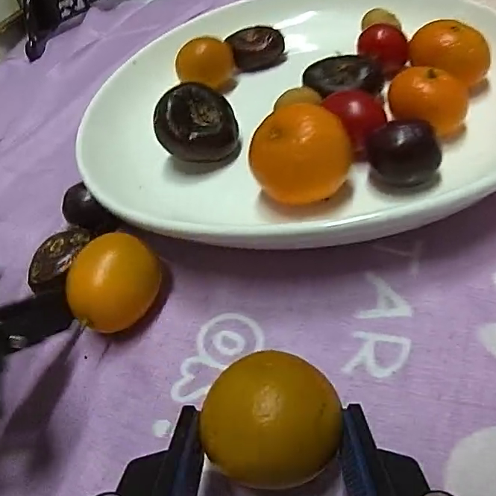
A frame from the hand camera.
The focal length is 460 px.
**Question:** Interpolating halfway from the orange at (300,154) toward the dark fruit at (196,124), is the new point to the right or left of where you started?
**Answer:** left

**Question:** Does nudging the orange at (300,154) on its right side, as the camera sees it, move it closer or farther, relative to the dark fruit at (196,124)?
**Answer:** closer

